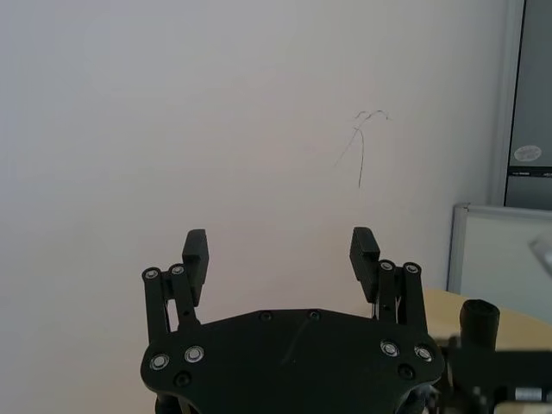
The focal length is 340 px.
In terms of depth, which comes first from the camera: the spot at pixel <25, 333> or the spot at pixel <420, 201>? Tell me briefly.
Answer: The spot at pixel <25, 333> is in front.
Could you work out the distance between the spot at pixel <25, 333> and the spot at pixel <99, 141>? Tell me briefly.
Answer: Around 0.191 m, point to point.
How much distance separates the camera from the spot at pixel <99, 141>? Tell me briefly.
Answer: 0.330 m from the camera.
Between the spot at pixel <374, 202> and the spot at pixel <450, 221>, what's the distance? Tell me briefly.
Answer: Around 0.378 m, point to point.
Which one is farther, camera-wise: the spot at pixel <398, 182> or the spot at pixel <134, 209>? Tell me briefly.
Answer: That would be the spot at pixel <398, 182>.
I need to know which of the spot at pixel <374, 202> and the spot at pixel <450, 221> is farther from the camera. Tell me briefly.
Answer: The spot at pixel <450, 221> is further.
